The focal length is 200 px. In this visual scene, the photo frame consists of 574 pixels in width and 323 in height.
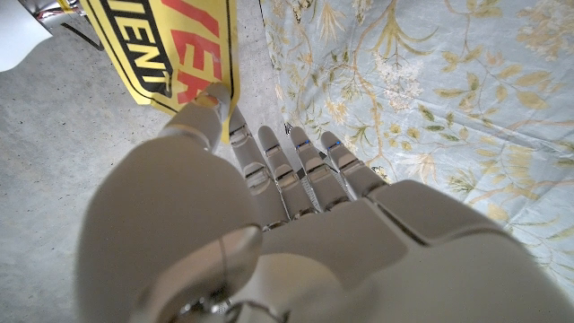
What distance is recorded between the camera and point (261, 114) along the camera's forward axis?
1.179 metres

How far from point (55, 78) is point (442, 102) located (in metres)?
1.027

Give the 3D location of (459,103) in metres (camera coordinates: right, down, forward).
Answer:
(0.365, -0.119, 0.412)

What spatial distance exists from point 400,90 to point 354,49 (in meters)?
0.157

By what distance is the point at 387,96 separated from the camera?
53.4 cm

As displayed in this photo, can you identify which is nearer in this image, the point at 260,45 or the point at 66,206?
the point at 66,206

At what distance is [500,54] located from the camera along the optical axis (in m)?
0.330

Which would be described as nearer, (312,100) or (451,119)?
(451,119)

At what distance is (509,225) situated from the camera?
44.1 centimetres

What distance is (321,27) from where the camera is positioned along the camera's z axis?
0.603 m

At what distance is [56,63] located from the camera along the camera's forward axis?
571 millimetres

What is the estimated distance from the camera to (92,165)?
0.734 m

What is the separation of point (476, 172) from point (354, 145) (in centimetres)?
34.2

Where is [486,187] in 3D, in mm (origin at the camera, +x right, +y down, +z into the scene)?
(454, 42, 445)

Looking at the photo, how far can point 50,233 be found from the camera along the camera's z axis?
0.751m

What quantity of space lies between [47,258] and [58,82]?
25.56 inches

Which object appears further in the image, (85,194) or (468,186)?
(85,194)

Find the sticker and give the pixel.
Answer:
[170, 49]
